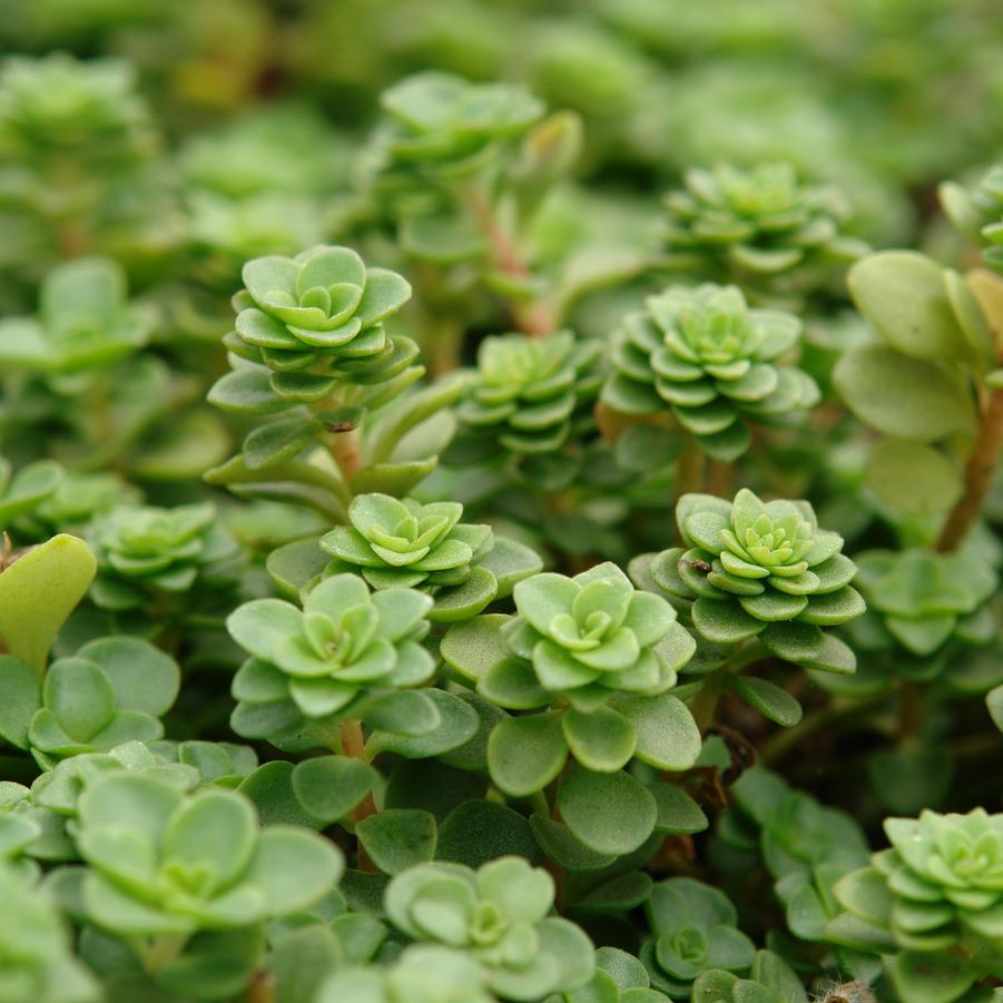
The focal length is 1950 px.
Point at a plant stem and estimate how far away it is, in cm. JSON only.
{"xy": [367, 802], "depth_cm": 17.8}
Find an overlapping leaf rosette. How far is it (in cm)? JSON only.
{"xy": [581, 692], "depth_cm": 16.4}
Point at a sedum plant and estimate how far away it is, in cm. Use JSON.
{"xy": [707, 366], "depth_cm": 19.3}
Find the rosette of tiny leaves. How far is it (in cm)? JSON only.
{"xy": [192, 872], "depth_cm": 14.6}
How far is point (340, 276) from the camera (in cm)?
18.1
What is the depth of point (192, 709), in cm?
20.6
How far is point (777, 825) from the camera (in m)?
0.20
